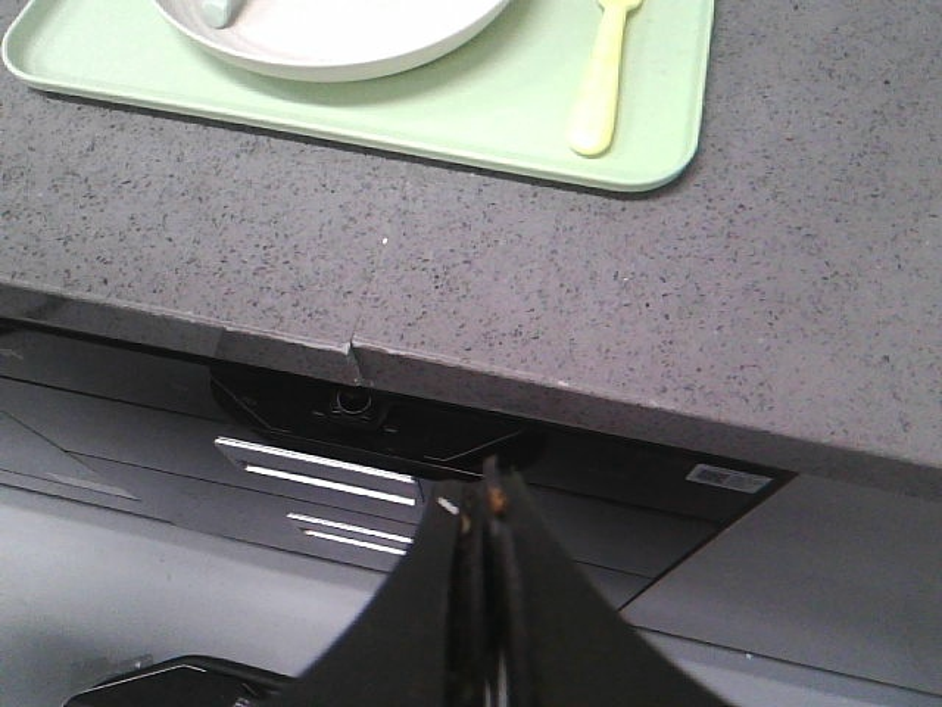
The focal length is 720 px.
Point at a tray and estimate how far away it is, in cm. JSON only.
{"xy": [489, 106], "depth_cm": 38.7}
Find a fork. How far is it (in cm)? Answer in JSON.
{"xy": [590, 133], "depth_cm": 37.3}
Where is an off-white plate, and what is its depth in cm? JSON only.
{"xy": [309, 40], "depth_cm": 41.1}
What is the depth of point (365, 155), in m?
0.377
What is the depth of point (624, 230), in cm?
35.1
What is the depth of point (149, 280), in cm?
34.3
